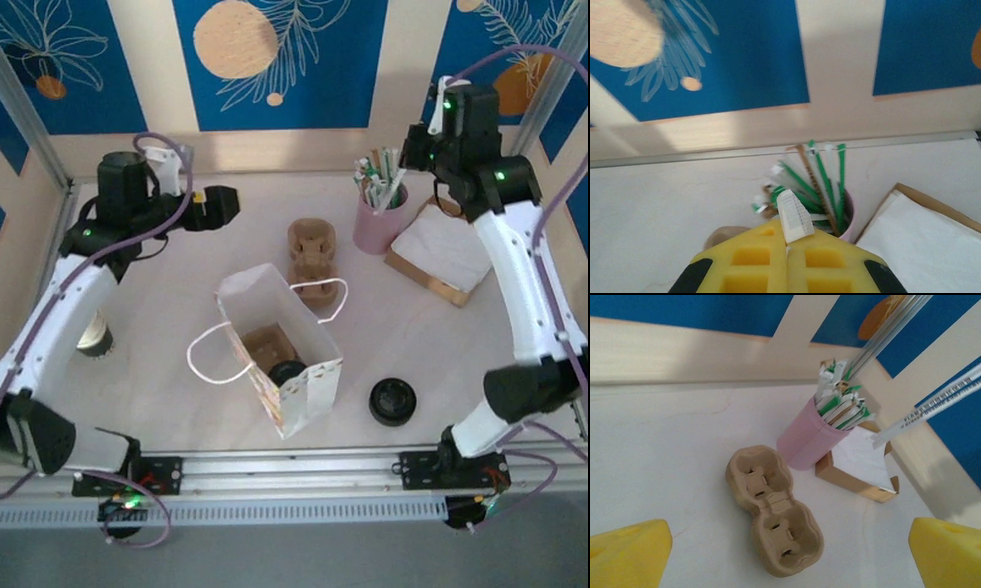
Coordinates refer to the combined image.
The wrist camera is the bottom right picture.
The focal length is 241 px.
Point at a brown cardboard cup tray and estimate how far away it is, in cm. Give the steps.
Position in the image: (772, 508)
Edges: (747, 448), (801, 570)
Size in the image = √((801 − 747)² + (570 − 448)²) = 133 px
True size ≈ 21.1 cm
Depth = focal length × true size / size in the image = 241 × 21.1 / 133 = 38.2 cm
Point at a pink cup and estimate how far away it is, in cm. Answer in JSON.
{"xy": [805, 440], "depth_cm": 47.9}
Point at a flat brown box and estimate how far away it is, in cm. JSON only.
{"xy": [852, 481], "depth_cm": 55.1}
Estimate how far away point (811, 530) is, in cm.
39.6
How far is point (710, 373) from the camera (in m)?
0.56
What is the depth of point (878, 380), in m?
0.81
